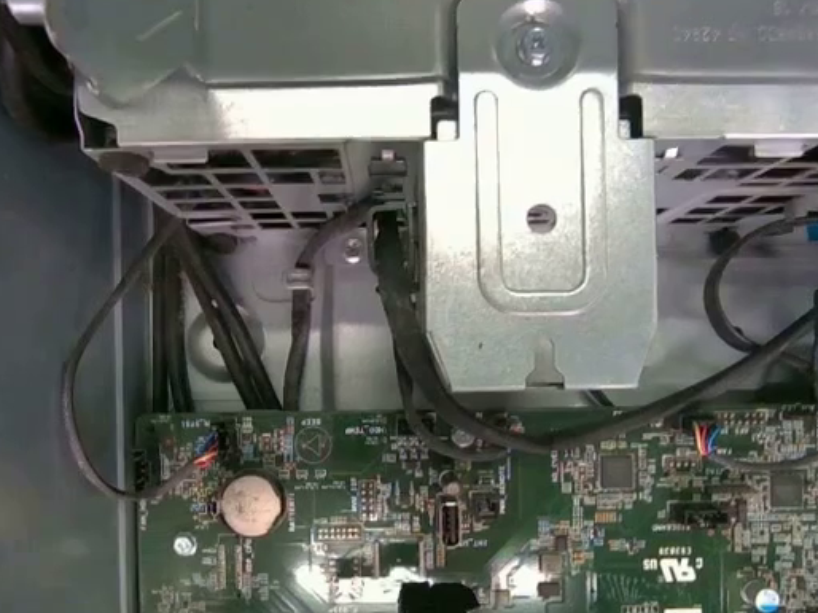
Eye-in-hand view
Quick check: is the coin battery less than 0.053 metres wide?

Yes.

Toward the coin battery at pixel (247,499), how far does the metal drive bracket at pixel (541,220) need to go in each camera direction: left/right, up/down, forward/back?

0.079 metres left, 0.074 metres down, 0.074 metres forward.

